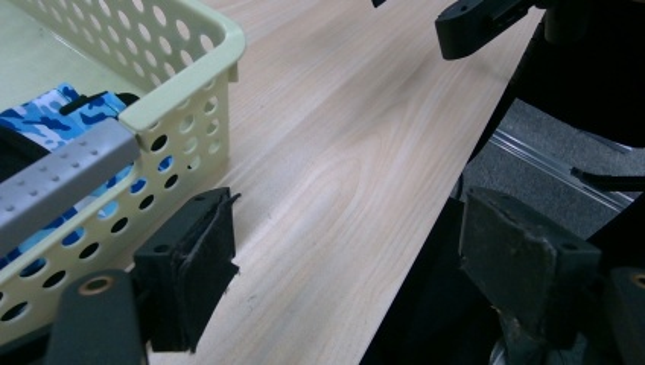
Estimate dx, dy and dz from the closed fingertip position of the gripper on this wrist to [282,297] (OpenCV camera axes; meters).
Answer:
(-0.030, 0.049, 0.050)

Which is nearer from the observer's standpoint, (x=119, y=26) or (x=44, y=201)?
(x=44, y=201)

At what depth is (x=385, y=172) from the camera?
0.219m

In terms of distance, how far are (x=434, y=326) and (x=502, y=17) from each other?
248 millimetres

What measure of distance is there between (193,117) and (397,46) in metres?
0.225

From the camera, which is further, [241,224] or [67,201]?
[241,224]

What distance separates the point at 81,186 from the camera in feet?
0.311

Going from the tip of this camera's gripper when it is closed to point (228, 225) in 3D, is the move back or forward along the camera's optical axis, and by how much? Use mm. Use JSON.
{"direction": "back", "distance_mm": 18}

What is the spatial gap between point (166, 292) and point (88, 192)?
2.14 inches

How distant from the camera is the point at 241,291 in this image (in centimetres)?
16.2

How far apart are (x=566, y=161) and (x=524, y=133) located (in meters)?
0.193

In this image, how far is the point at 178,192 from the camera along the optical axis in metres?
0.175

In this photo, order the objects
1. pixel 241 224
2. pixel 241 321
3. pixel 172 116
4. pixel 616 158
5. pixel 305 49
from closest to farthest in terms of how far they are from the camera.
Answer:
pixel 172 116 → pixel 241 321 → pixel 241 224 → pixel 305 49 → pixel 616 158

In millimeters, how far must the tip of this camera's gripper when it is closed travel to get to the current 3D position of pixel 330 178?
96

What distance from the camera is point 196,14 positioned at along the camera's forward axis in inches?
5.63

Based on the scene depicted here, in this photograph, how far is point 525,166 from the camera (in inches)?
49.30

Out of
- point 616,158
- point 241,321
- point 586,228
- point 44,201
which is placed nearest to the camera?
point 44,201

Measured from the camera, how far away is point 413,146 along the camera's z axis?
0.237 m

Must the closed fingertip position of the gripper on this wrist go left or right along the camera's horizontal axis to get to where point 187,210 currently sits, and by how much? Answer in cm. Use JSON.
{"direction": "left", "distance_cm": 4.4}

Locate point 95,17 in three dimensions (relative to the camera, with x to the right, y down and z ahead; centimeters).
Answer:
(-13.2, -9.6, 19.0)

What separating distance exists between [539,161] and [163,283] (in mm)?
1501

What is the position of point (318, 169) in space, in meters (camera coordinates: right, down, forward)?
(-0.002, -0.008, 0.211)

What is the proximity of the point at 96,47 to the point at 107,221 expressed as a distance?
0.464 feet

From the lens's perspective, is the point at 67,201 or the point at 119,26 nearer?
the point at 67,201

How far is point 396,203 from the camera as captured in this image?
0.208 m

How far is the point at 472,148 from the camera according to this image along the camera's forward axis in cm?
24.7

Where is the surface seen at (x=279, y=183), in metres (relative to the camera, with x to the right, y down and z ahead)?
(-0.026, 0.000, 0.200)
